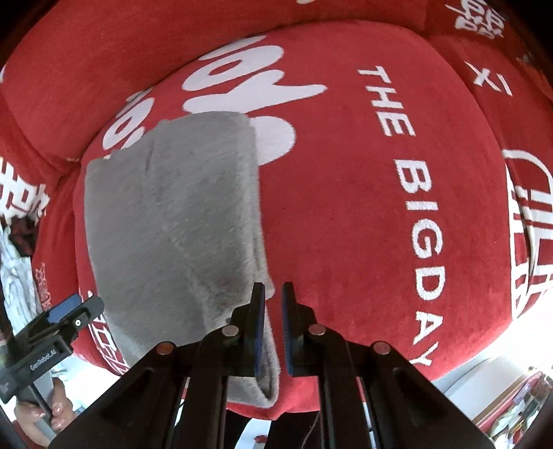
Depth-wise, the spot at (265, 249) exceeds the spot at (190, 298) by 1.2 inches.
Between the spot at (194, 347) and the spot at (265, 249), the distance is 4.6 inches.
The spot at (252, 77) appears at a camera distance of 8.0 inches.
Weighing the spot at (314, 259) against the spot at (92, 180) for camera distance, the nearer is the spot at (314, 259).
